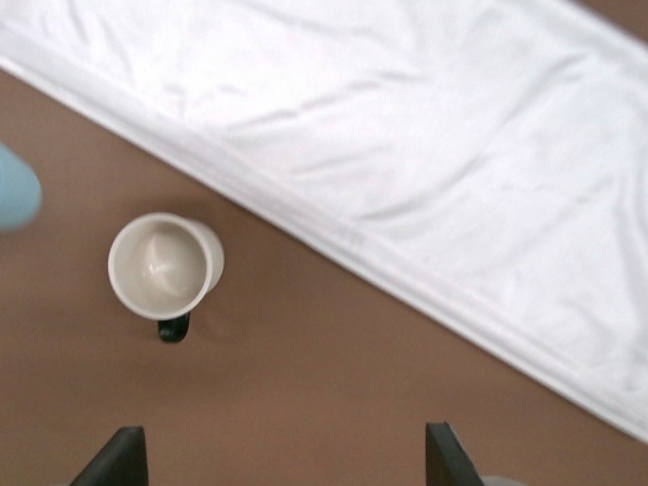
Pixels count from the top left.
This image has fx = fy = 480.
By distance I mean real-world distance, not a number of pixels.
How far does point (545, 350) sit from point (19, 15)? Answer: Around 66.2 cm
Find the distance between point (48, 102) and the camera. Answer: Around 49.8 cm
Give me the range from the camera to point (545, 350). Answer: Around 51.5 cm
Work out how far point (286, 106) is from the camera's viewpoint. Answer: Around 50.0 cm
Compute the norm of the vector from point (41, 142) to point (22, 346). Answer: Around 22.1 cm
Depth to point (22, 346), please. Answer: Around 50.6 cm
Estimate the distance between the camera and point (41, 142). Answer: Around 49.9 cm
